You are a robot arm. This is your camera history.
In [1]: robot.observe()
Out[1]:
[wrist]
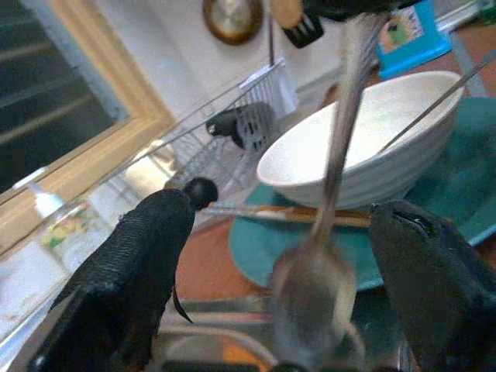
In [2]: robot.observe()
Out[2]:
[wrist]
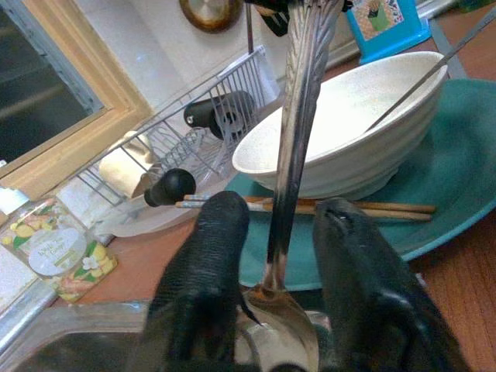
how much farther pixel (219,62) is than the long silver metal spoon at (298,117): 69 cm
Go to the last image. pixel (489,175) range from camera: 17 cm
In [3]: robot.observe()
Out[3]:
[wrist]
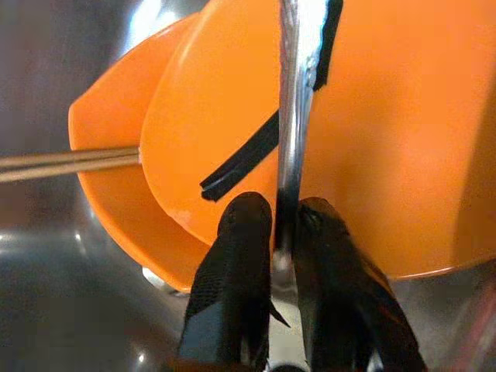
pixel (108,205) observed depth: 21 cm
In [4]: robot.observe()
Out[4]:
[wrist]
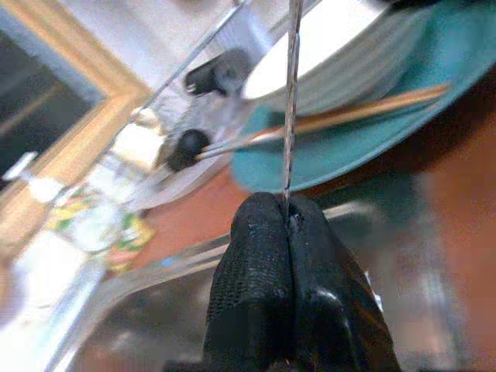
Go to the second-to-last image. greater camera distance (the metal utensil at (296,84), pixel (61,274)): pixel (61,274)
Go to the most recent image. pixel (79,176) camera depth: 55 cm
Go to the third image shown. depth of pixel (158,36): 24 cm
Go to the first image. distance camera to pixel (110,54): 69 cm
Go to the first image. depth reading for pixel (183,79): 81 cm
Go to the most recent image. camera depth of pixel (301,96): 20 cm
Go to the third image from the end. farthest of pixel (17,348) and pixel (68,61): pixel (68,61)
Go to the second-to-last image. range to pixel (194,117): 22 cm
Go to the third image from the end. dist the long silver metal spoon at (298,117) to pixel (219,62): 75 cm
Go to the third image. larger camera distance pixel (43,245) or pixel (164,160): pixel (43,245)
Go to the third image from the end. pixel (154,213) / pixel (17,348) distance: 22 cm
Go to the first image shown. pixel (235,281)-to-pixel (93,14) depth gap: 38 cm
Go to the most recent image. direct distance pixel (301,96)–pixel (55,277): 45 cm
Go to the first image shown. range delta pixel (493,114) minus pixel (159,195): 14 cm
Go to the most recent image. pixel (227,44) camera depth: 58 cm
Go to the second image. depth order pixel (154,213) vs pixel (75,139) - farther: pixel (75,139)
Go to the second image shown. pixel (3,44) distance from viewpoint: 59 cm
